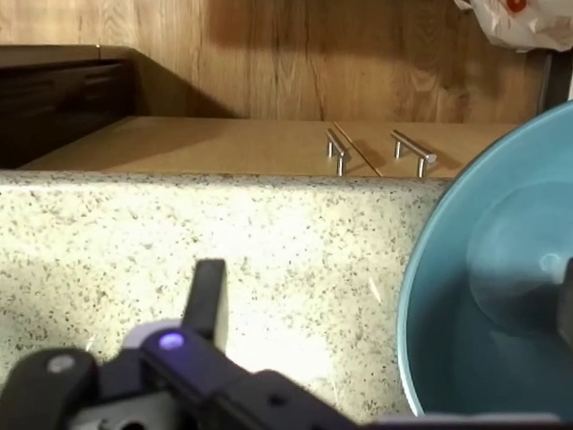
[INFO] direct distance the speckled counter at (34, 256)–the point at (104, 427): 0.428 meters
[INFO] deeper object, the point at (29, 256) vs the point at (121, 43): the point at (121, 43)
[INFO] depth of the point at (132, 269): 0.503 meters
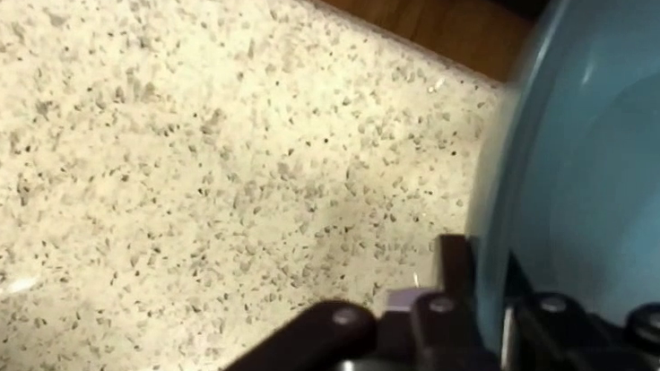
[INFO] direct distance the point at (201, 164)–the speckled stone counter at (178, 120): 0.022 meters
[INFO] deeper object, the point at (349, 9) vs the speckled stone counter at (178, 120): the point at (349, 9)
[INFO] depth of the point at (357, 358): 0.116 meters
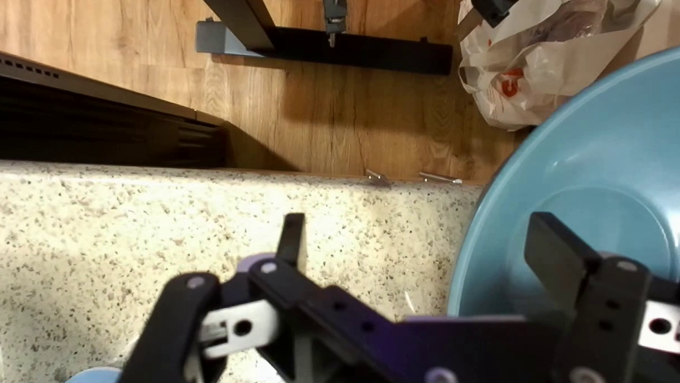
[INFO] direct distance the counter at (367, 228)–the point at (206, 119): 0.740 meters
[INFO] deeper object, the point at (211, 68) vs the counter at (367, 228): the point at (211, 68)
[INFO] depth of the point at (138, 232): 0.320 meters
